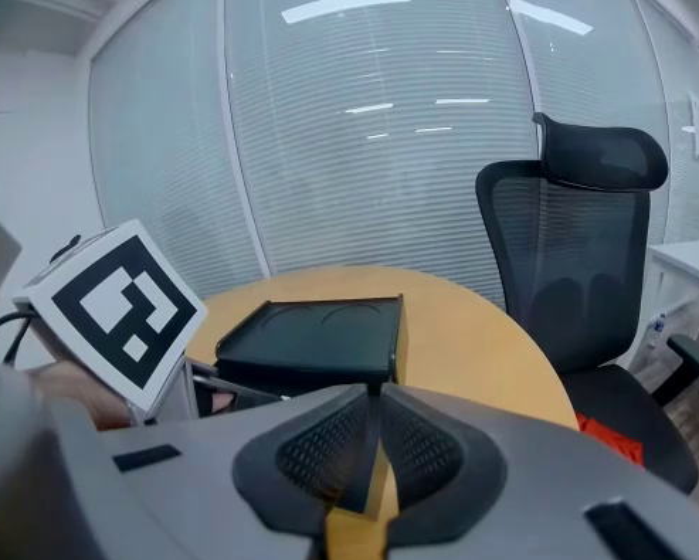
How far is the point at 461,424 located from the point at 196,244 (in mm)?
1052

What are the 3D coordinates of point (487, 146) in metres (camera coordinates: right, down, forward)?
(0.449, -0.452, 0.562)

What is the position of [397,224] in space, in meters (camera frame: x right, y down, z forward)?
(0.163, -0.190, 0.706)

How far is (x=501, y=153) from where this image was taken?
561 millimetres

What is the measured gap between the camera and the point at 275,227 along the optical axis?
76.3 cm

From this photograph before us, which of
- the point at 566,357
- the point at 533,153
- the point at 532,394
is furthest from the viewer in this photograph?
the point at 533,153

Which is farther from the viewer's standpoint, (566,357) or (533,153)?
(533,153)

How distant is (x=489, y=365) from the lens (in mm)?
230

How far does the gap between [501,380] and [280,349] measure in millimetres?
272

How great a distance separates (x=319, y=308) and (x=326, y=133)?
59.9cm

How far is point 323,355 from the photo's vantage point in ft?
0.757

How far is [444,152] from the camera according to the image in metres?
0.597

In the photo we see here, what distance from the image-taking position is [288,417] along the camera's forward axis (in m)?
0.070

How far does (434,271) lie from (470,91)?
25.50 inches

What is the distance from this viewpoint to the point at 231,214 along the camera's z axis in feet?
2.479

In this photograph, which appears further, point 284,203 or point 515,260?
point 284,203

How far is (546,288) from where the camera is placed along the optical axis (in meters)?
0.367

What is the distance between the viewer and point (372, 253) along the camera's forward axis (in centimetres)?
75.4

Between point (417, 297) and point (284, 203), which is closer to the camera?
point (417, 297)

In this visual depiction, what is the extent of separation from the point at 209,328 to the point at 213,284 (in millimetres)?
473

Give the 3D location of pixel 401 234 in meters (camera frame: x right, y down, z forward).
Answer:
(0.180, -0.158, 0.716)

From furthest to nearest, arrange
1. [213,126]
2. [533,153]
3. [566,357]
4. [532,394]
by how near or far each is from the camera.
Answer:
[213,126] > [533,153] > [566,357] > [532,394]

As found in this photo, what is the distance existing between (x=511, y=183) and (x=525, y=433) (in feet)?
1.631
